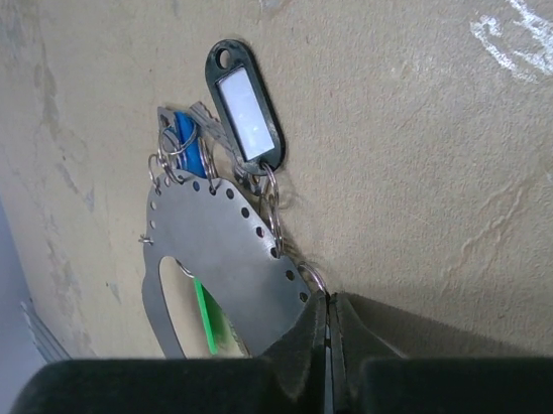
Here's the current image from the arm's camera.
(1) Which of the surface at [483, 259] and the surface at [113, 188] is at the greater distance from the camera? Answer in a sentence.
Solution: The more distant is the surface at [113, 188].
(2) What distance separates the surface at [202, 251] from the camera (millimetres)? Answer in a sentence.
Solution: The surface at [202, 251] sits about 209 mm away.
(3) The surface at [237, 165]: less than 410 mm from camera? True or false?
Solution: true
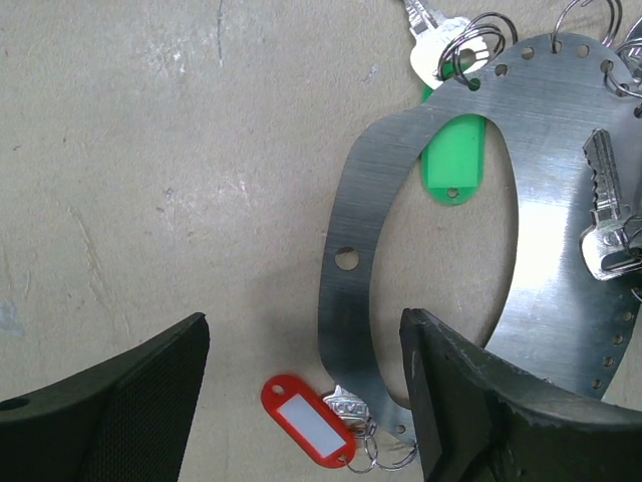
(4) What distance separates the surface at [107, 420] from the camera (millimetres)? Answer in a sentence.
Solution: The surface at [107, 420] sits about 74 mm away.
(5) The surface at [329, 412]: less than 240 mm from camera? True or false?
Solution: true
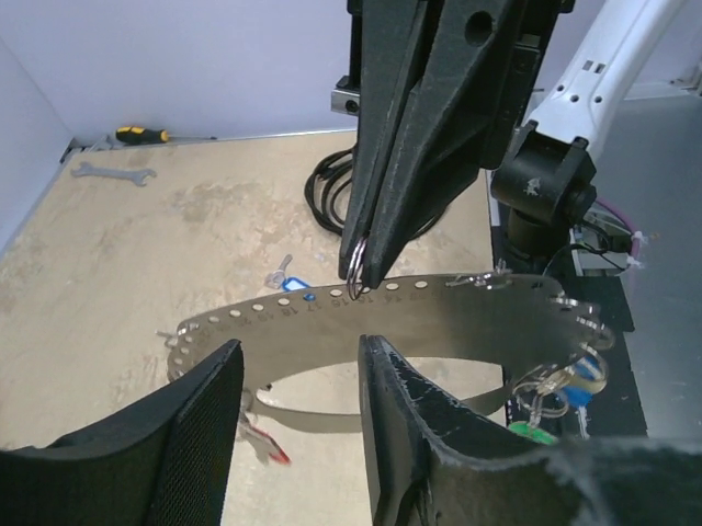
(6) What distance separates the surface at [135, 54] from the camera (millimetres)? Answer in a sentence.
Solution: The surface at [135, 54] sits about 728 mm away.
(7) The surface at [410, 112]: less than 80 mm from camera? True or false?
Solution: false
